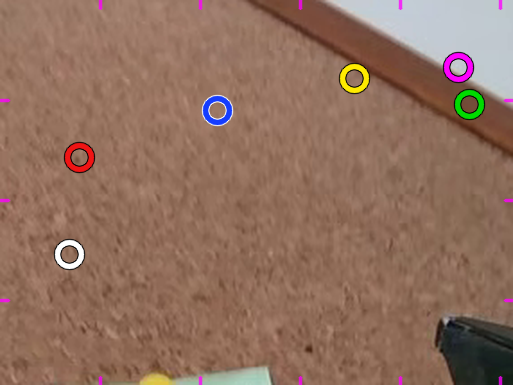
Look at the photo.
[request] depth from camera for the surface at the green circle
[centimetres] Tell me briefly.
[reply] Somewhere near 22.0 cm.
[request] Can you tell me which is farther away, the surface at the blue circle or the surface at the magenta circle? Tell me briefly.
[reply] The surface at the magenta circle, it's more distant.
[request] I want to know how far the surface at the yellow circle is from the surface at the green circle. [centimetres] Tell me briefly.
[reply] Looks like 3.3 cm.
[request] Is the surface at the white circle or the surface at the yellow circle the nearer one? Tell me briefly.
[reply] The surface at the white circle is closer to the camera.
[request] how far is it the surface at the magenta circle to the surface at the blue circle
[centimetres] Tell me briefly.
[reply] Around 9.5 cm.
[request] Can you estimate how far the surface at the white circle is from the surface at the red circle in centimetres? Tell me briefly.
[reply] Best guess: 3.1 cm.
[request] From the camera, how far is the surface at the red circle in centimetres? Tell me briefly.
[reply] I'd say 17.4 cm.
